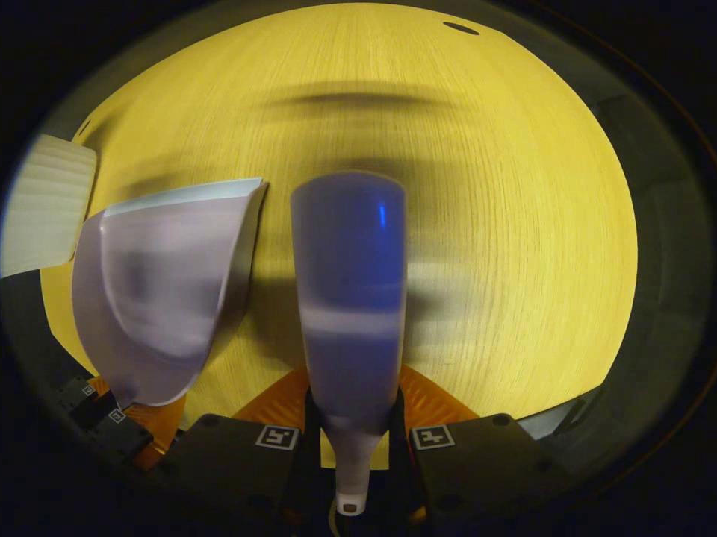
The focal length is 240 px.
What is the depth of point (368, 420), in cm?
8.6
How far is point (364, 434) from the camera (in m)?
0.089
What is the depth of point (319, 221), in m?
0.069
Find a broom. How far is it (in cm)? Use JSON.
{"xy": [349, 298], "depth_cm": 7.2}
